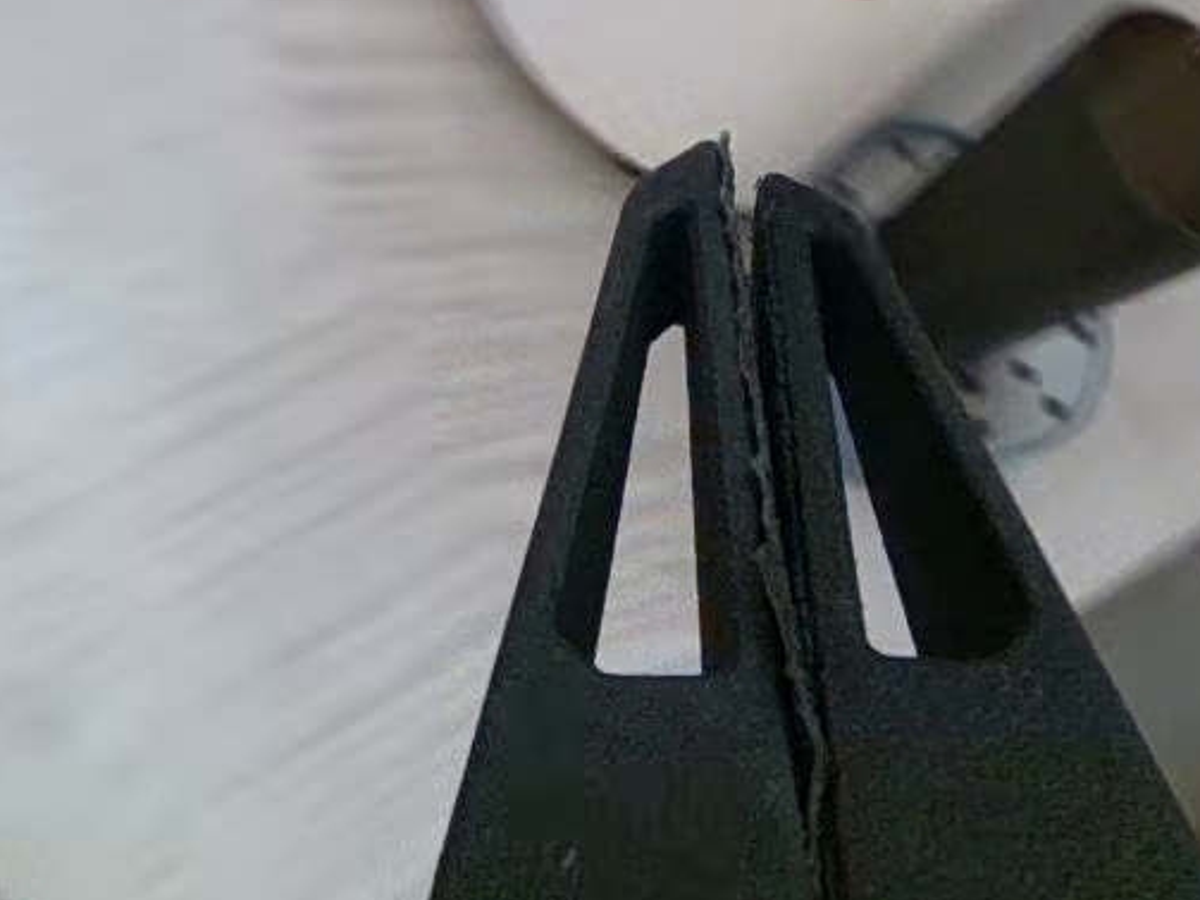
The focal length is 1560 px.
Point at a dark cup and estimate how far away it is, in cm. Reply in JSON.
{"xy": [1129, 180], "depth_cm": 41.9}
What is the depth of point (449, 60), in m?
0.539
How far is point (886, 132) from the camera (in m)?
0.538
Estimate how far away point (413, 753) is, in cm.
42.9
